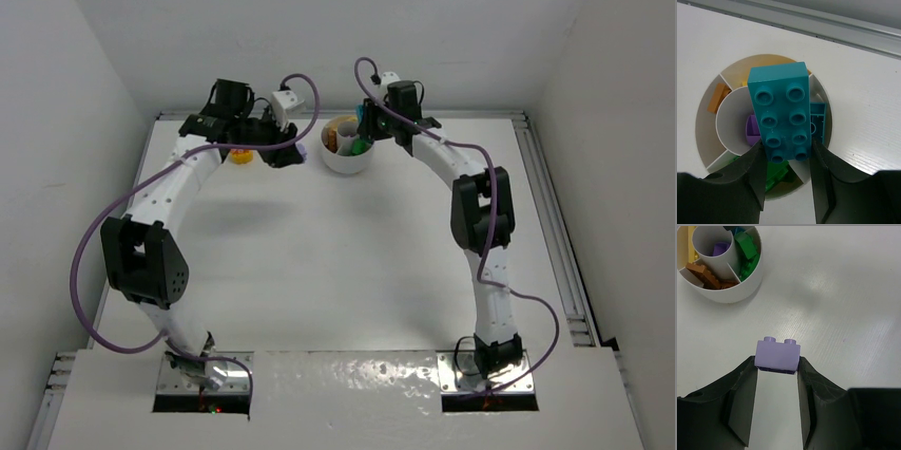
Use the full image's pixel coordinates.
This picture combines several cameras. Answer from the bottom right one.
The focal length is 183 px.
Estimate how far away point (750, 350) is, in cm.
37.4
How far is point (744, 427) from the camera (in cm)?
10.3
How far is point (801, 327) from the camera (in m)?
0.384
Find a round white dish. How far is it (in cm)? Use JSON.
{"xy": [726, 293], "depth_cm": 30.6}
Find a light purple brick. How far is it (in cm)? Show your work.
Location: (777, 355)
Endpoints: (755, 352), (799, 357)
Size in pixels = sqrt((799 - 755)^2 + (357 - 352)^2) = 44 px
True size ≈ 3.1 cm
Distance from the camera = focal length * true size / size in pixels = 183 * 3.1 / 44 = 12.9 cm
